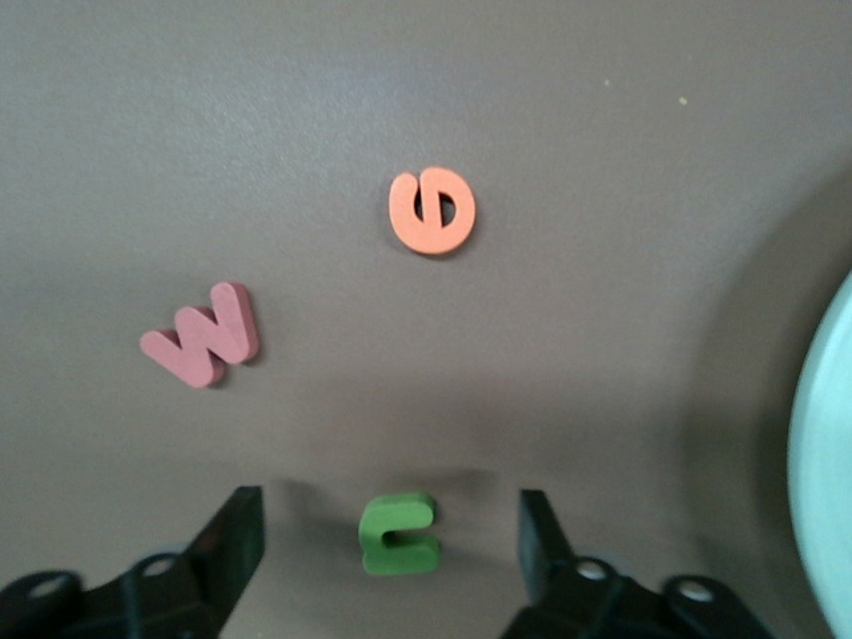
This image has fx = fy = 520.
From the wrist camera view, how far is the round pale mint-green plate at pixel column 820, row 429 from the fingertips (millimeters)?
121 mm
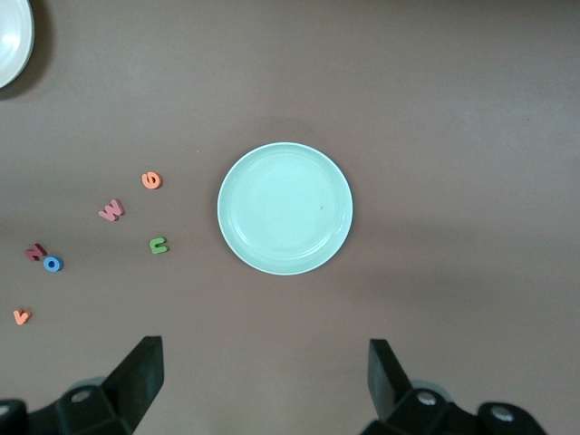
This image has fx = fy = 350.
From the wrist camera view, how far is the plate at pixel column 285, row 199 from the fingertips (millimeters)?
381 mm
